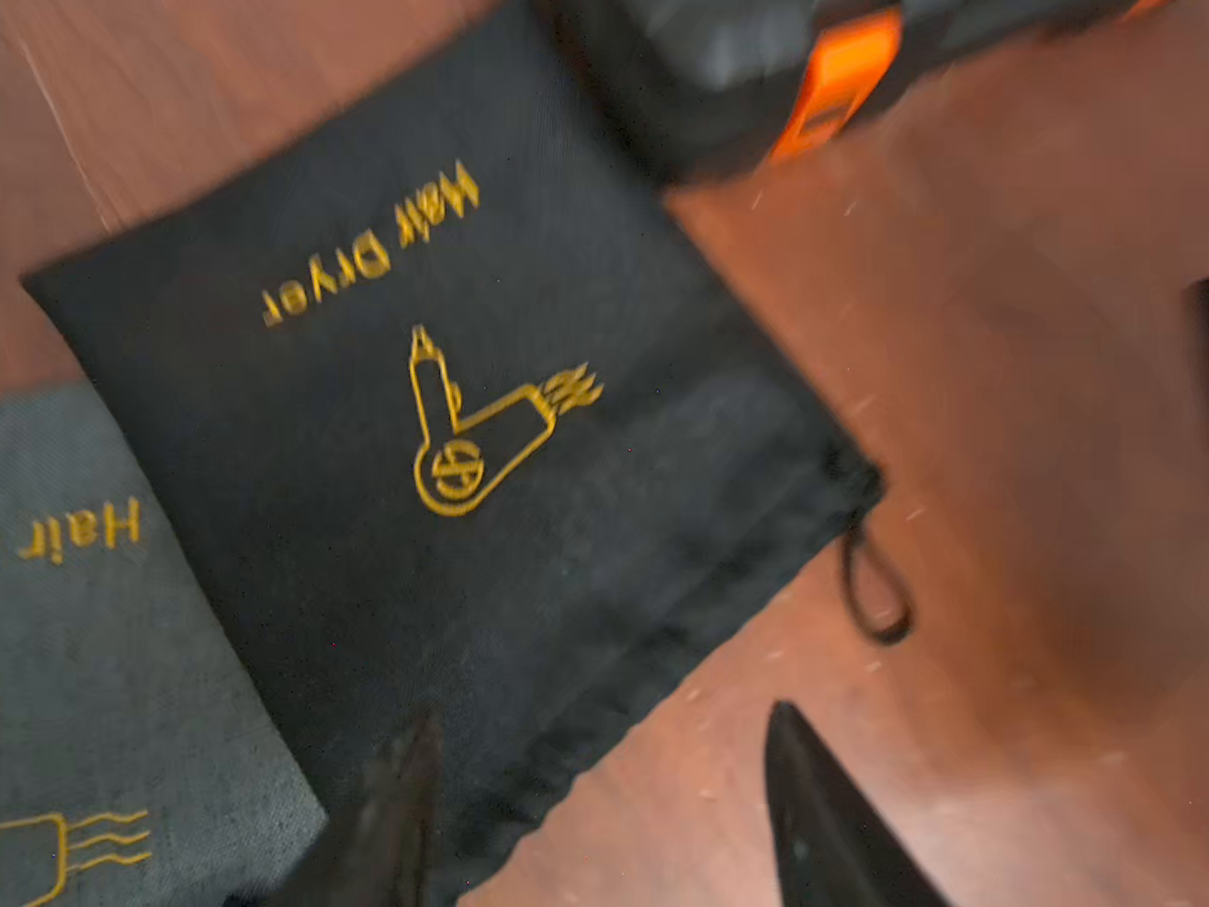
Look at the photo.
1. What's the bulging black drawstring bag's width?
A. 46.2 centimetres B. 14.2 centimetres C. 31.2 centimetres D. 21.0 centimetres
D. 21.0 centimetres
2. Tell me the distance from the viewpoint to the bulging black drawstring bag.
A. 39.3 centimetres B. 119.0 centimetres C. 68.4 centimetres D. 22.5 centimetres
D. 22.5 centimetres
